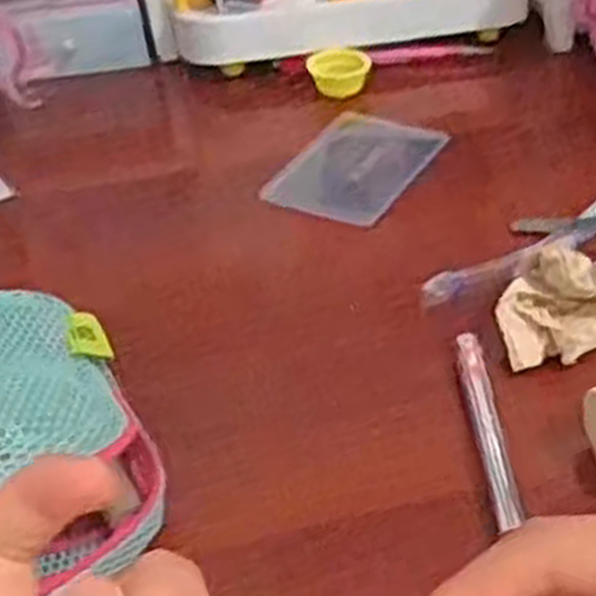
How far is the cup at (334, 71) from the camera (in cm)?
64.3
